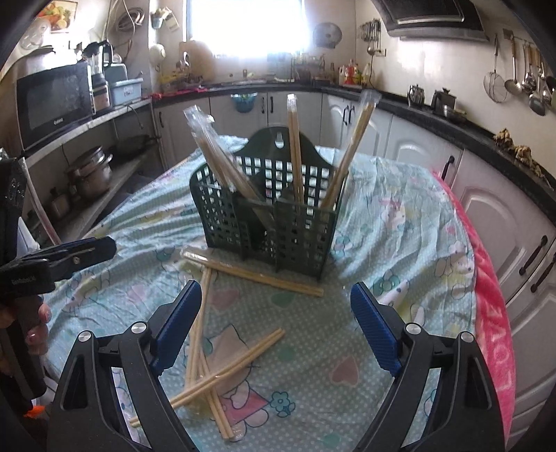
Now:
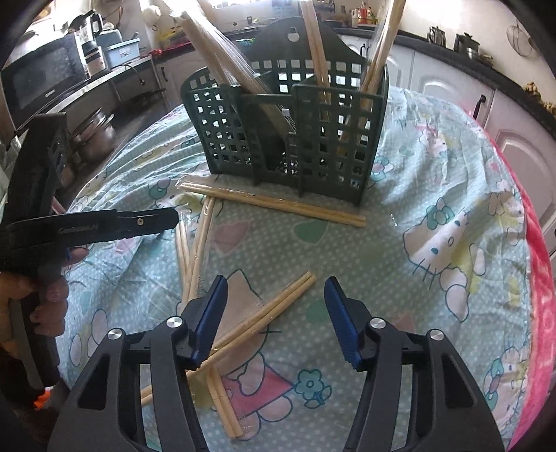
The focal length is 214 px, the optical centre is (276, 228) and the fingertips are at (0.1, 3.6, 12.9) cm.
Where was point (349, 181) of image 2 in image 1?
[312, 264]
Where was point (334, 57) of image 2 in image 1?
[309, 163]
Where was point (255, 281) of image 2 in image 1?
[243, 333]
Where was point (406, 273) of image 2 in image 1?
[350, 329]
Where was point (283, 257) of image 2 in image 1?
[262, 317]
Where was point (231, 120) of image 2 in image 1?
[227, 212]
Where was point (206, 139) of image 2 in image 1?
[206, 220]
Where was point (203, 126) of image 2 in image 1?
[205, 211]
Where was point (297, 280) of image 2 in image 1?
[272, 333]
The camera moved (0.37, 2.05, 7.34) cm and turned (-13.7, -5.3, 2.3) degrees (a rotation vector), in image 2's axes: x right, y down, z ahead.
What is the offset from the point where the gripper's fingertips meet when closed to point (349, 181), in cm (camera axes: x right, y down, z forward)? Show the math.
Same point in image 1: (312, 264)
Lens distortion: too large to triangulate
Estimated depth ≈ 17.4 cm
Right of the camera ≈ 6.3 cm
Down from the camera ≈ -4.0 cm
From the fingertips = (right, down, depth) - fingertips = (6.3, -4.0, 17.4) - (0.1, 3.6, 12.9) = (6.2, -7.6, 4.5) cm
Would the fingertips close on that exact spot? no
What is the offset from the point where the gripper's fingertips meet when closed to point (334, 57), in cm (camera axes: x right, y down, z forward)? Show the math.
Same point in image 1: (309, 163)
Lens distortion: too large to triangulate
Estimated depth ≈ 14.3 cm
Right of the camera ≈ 5.3 cm
Down from the camera ≈ -15.5 cm
From the fingertips = (right, down, depth) - fingertips = (5.3, -15.5, 14.3) - (0.1, 3.6, 12.9) = (5.2, -19.1, 1.4) cm
Would the fingertips close on that exact spot? no
